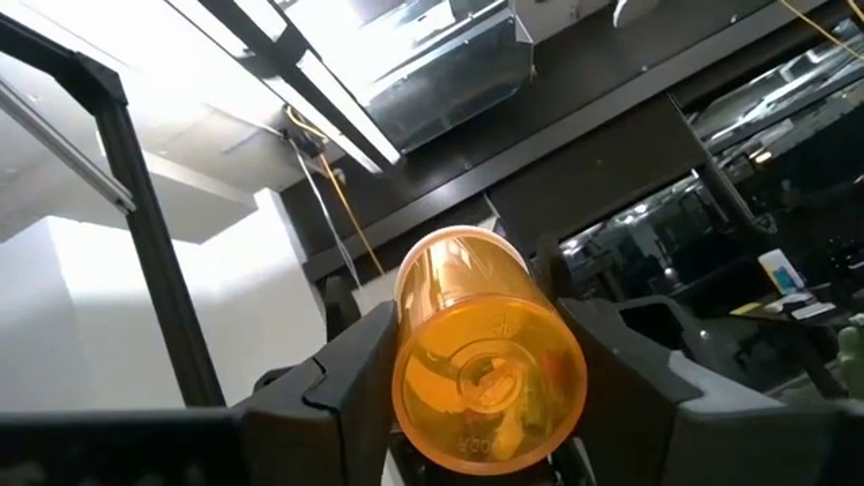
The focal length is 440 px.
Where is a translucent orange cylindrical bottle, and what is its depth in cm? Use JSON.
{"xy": [490, 384], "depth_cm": 8.9}
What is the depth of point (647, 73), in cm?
334.5
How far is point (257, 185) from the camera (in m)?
3.775
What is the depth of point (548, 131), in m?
3.509
